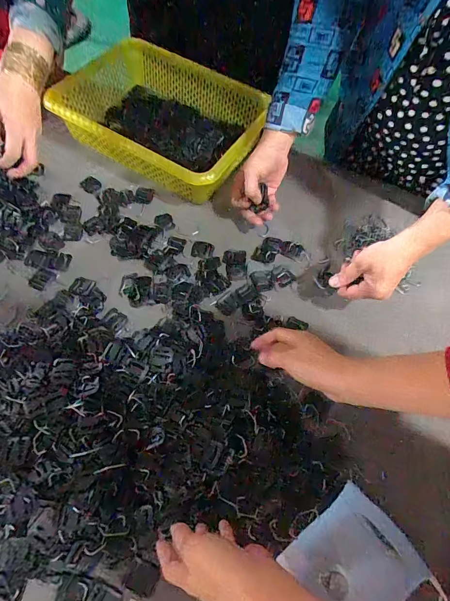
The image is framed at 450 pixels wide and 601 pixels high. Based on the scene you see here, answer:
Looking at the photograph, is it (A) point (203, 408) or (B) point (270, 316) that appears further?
(B) point (270, 316)

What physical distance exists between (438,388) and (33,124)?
64.2 centimetres

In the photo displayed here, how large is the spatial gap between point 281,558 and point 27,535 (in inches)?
11.18

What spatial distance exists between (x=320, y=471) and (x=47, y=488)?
32.4cm

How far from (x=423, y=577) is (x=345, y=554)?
83mm

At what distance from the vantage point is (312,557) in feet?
1.276

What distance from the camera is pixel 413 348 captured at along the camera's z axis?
0.525 metres

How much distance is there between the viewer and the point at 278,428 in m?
0.450

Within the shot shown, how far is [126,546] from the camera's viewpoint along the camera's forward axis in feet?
1.295

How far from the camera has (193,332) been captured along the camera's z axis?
0.511 meters

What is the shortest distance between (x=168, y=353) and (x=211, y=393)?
0.272 feet

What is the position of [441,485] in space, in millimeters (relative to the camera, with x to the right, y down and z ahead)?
(290, 248, 467)

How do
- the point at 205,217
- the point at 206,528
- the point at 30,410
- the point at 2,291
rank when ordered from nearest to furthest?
the point at 206,528 < the point at 30,410 < the point at 2,291 < the point at 205,217

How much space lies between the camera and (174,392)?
45.3 cm

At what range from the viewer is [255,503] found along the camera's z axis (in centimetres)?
41.3

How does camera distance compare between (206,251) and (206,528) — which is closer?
(206,528)

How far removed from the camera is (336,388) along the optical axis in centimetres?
36.0

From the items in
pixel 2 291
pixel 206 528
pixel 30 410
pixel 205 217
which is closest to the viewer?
pixel 206 528

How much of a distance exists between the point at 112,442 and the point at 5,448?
13.5cm

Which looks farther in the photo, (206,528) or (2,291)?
(2,291)

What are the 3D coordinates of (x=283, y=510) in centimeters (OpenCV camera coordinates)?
(6.9, 24.8, 41.1)

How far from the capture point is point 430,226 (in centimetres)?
42.9

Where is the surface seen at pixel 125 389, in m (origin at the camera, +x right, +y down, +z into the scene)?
(-0.127, 0.114, 0.445)
